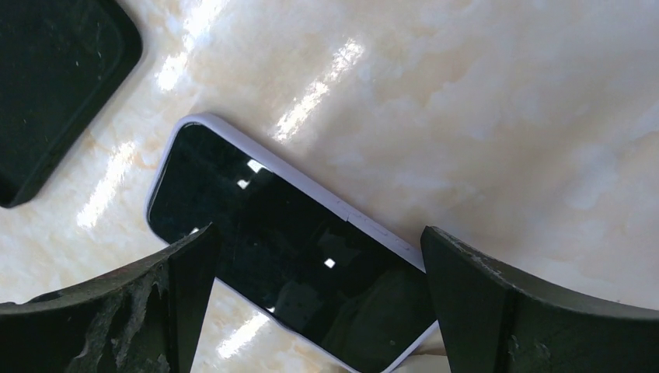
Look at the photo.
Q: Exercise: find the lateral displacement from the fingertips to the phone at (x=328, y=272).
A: Right: 3 millimeters
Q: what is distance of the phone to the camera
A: 163 millimeters
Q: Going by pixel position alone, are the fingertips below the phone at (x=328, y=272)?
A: No
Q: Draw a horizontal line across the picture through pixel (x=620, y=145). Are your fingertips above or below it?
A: Below
